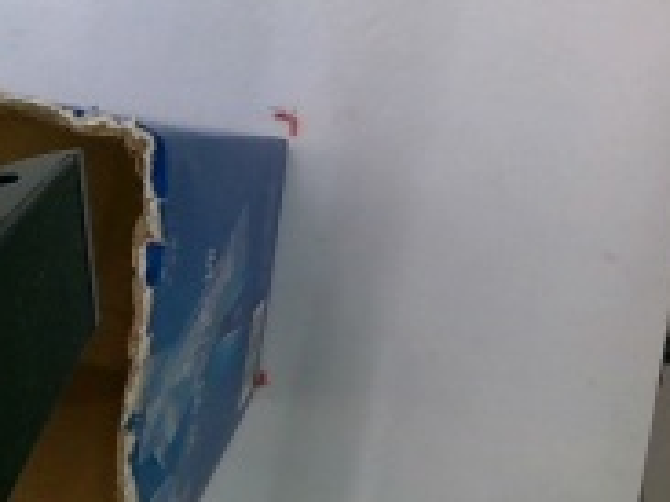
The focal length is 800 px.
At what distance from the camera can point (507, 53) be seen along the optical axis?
282mm

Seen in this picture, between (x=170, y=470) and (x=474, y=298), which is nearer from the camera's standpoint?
(x=170, y=470)

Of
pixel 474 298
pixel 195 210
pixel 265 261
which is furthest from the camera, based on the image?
pixel 474 298

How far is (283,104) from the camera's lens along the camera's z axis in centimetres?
29.0

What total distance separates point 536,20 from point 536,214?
7.0 centimetres

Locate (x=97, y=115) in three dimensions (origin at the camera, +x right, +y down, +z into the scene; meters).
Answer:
(-0.039, -0.022, 0.129)

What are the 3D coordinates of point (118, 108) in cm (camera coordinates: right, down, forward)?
(-8.1, -5.4, 29.4)

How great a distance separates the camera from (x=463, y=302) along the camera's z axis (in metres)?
0.294

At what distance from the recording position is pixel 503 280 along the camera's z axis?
0.958ft

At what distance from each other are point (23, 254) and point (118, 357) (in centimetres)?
22.7

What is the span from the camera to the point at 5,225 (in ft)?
0.269

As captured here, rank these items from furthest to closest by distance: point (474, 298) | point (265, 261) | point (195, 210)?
point (474, 298)
point (265, 261)
point (195, 210)

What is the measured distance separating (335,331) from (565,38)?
0.135m

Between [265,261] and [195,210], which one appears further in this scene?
[265,261]

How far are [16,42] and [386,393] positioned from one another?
192mm

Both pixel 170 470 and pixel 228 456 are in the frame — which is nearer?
pixel 170 470

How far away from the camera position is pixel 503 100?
28.4 cm

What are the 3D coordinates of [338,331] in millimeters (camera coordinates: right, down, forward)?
(1, 29, 299)

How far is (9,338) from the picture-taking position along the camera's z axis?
3.27 inches

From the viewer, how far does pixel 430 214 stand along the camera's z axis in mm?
291

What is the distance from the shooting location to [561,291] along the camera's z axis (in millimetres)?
291

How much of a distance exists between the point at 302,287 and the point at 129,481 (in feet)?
0.541

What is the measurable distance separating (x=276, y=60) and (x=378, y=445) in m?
0.147
